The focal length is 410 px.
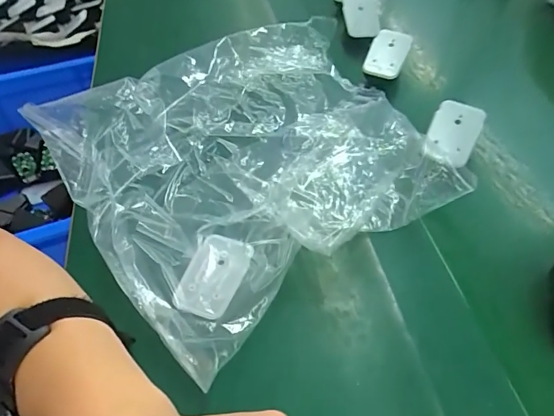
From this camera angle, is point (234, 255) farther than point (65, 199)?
No

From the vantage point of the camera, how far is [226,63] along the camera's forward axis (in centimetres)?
42.5

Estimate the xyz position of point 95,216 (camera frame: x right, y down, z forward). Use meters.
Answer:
(-0.153, 0.007, 0.346)

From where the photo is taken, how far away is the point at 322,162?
38.4 cm

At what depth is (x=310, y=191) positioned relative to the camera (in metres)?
0.37

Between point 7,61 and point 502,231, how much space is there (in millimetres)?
900

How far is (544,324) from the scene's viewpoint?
1.001 feet

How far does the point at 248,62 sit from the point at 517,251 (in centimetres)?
31.4

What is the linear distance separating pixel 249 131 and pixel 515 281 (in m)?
0.27

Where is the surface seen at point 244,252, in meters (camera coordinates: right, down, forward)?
(-0.026, 0.035, 0.326)

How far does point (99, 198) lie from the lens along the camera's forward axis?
34.4 centimetres

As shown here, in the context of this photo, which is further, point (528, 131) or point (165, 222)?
point (528, 131)

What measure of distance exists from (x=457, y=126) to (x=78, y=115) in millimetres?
348

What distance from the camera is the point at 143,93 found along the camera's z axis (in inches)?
15.77

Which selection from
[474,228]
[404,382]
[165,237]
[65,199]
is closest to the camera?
[404,382]

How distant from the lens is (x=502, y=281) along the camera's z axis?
1.091 ft

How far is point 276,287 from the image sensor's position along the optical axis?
283 millimetres

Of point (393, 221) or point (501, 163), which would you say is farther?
point (501, 163)

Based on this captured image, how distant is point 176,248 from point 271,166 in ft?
0.39

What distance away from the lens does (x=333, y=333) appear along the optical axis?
289 mm

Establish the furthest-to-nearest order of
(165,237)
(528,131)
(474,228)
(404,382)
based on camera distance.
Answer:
(528,131) → (474,228) → (165,237) → (404,382)

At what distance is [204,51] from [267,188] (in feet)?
0.61

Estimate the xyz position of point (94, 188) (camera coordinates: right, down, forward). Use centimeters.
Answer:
(-15.7, -1.7, 35.2)
